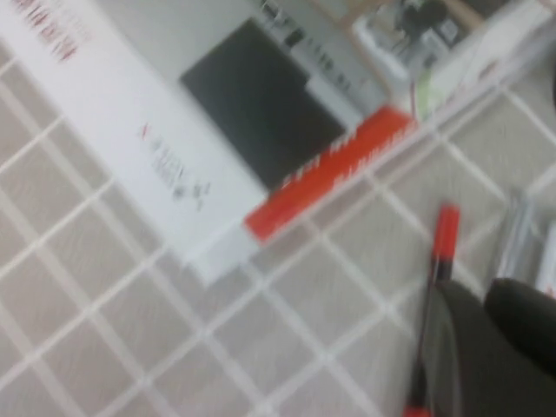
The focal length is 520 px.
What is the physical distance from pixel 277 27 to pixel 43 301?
0.186 metres

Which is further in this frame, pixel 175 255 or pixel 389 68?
pixel 175 255

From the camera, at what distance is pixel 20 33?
291 mm

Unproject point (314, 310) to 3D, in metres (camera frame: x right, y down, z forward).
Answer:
(0.021, 0.047, 0.258)

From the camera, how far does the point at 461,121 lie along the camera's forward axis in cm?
26.0

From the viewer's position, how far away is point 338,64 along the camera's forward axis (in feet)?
0.829

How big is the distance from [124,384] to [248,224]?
4.05 inches

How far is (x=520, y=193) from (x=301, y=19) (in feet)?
0.441

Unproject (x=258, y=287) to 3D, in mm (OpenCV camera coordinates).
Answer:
(-6, 37, 263)

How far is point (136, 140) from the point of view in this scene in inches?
10.47

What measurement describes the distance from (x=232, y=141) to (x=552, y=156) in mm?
153

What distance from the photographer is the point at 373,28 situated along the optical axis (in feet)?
0.827

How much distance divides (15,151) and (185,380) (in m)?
0.156

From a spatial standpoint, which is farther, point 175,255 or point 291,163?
point 175,255

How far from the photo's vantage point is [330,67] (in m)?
0.253

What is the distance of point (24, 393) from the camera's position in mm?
272

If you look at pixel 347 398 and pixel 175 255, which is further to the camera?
pixel 175 255

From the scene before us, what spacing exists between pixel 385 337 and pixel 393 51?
0.445 feet

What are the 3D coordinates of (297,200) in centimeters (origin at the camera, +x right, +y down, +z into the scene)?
(1.3, -0.7, 25.2)

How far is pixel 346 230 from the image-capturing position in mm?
261

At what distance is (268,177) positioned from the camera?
251 millimetres
